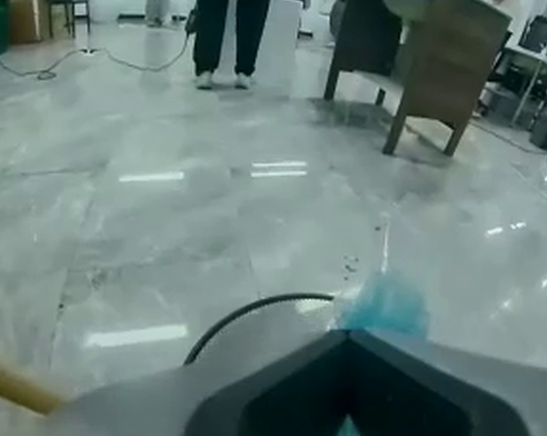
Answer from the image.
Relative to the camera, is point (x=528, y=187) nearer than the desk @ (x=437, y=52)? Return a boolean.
false

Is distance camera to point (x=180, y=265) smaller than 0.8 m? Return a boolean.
true

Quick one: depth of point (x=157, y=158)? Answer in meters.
0.940

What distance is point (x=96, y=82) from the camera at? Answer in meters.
1.481

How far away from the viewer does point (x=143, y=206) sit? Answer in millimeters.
756

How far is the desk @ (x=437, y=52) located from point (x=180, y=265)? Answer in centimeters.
112.5

